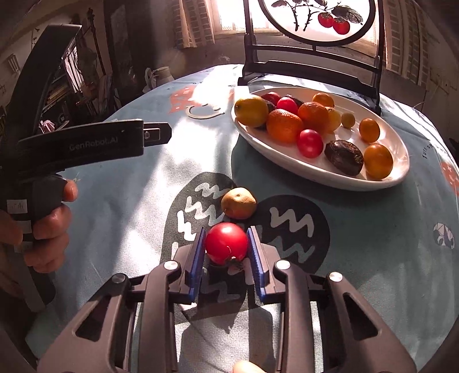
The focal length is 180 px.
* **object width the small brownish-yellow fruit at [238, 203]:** 2.7 centimeters
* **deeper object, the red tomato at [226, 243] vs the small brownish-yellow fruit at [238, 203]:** the small brownish-yellow fruit
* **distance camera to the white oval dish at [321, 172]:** 12.3 centimeters
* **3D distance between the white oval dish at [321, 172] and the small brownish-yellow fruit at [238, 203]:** 6.9 centimeters
